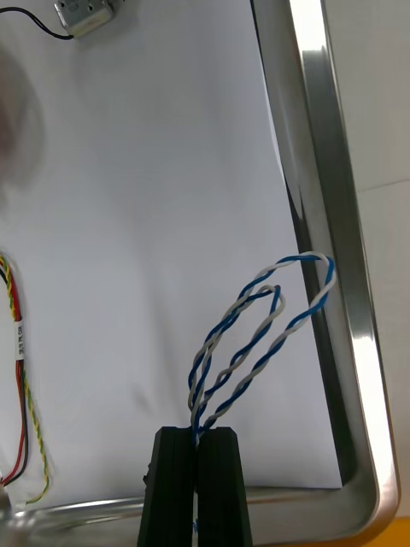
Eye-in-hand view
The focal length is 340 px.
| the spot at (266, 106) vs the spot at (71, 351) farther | the spot at (71, 351) |
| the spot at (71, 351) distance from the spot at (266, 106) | 6.3 inches |
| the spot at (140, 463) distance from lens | 8.1 inches |
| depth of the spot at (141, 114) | 6.0 inches |
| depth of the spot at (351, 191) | 5.0 inches |
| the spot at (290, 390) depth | 7.0 inches |
